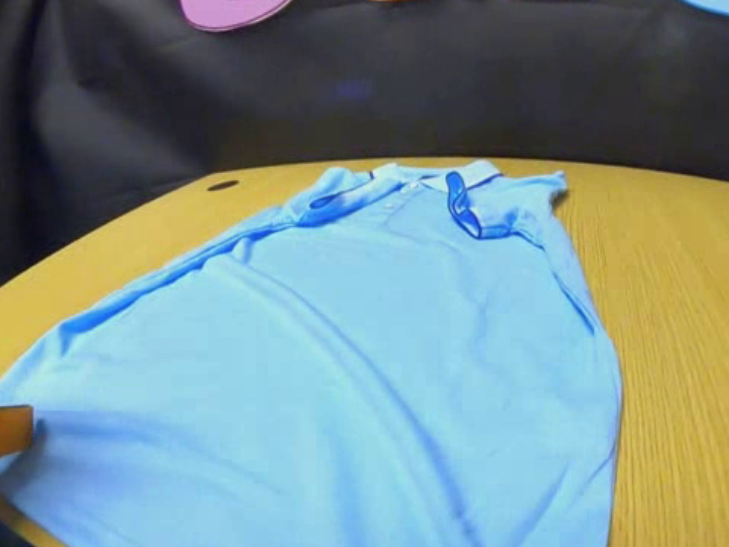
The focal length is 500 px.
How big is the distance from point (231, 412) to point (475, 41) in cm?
70.0

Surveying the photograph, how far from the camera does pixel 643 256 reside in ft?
1.147

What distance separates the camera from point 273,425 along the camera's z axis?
0.713 feet

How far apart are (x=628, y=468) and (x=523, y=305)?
14.7cm

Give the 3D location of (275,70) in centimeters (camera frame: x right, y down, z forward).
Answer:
(-16.7, -41.4, 78.3)

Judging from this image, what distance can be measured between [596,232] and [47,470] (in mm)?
460

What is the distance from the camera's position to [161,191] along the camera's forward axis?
0.924m

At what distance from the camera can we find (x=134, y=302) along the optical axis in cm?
38.4

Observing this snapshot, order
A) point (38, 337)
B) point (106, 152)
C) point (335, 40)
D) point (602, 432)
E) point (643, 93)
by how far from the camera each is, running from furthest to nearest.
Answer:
point (106, 152) > point (335, 40) > point (643, 93) > point (38, 337) > point (602, 432)

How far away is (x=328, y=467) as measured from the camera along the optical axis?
0.187 m

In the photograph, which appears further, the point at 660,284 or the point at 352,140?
the point at 352,140

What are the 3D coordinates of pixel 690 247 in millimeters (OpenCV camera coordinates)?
(282, -43, 363)

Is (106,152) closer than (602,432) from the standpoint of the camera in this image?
No

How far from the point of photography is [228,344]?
29.2 centimetres

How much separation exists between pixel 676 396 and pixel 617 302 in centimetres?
10.2

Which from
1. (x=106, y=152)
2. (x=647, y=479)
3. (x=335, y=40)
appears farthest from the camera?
(x=106, y=152)

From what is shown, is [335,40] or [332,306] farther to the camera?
[335,40]

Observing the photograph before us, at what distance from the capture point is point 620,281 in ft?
1.022

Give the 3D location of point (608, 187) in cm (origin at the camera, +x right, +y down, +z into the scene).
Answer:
(29.8, -14.0, 55.5)

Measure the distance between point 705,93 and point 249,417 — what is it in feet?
2.594

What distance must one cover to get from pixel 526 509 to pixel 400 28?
77.3 cm

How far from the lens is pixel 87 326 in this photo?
1.162 ft

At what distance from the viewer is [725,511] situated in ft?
0.414
